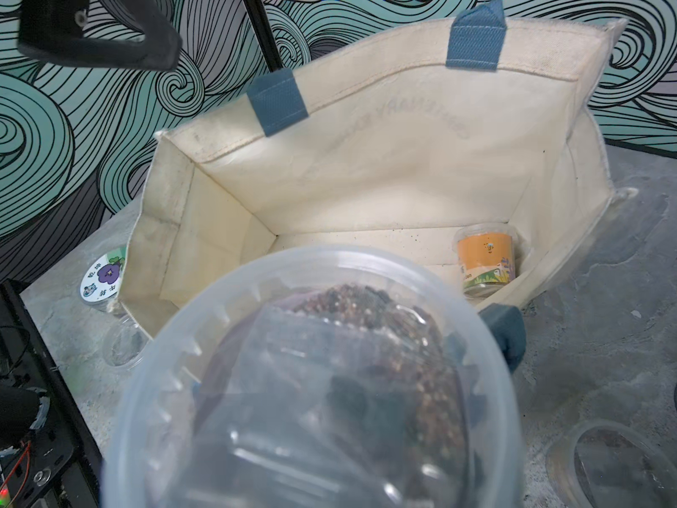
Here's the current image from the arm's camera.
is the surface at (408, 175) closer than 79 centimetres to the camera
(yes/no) Yes
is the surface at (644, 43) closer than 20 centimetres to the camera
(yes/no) No
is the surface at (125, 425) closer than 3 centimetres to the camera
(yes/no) No
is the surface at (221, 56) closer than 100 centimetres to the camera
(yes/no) Yes
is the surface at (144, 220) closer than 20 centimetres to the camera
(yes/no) No
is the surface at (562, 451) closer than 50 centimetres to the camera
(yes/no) Yes
